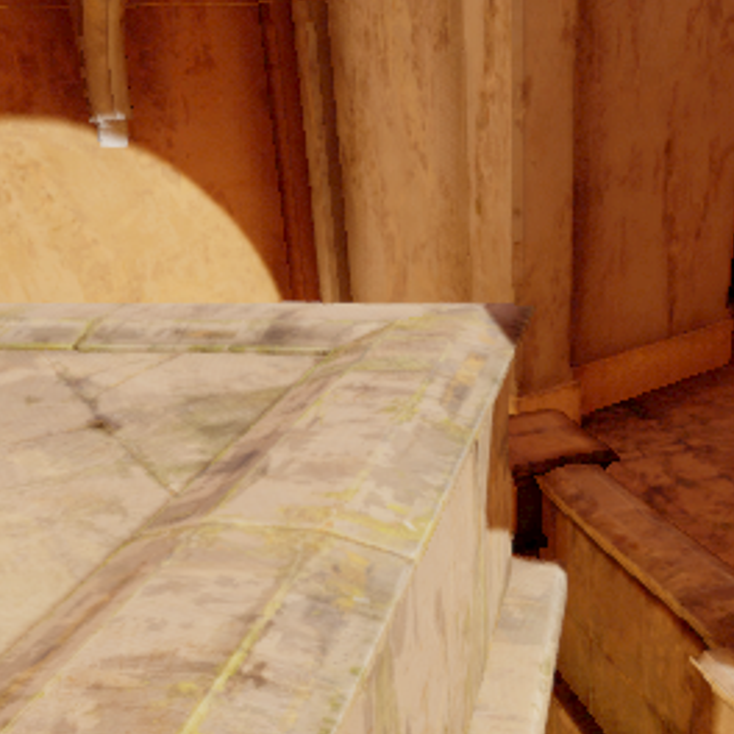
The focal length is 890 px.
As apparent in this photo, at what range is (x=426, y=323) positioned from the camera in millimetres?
2359

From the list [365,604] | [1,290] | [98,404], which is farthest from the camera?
[1,290]

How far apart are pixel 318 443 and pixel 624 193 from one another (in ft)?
23.1

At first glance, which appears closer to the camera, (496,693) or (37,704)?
(37,704)

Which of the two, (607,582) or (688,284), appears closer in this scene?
(607,582)

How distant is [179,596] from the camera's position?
44.9 inches

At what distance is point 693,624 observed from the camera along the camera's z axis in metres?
3.18

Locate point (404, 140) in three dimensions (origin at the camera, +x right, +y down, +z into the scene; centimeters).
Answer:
(37, -198, 858)

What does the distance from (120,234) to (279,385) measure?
7.25 metres

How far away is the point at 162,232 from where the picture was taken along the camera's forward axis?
9.18m

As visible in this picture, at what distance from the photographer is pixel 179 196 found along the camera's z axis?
30.2 feet

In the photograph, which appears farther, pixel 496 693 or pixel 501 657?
pixel 501 657

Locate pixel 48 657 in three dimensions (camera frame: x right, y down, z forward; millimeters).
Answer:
(-384, 357, 1051)

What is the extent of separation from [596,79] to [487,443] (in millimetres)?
6050

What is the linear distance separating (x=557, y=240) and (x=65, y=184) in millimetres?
4472

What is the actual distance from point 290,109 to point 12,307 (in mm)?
6981

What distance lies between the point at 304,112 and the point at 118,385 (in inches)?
304

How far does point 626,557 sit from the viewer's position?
3.58m

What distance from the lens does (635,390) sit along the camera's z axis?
8.68 m

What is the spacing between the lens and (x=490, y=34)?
7064 mm

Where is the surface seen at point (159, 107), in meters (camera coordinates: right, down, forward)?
(-1.91, -2.33, 8.95)

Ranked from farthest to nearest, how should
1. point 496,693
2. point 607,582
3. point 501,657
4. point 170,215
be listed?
point 170,215
point 607,582
point 501,657
point 496,693

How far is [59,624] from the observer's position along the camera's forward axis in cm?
114
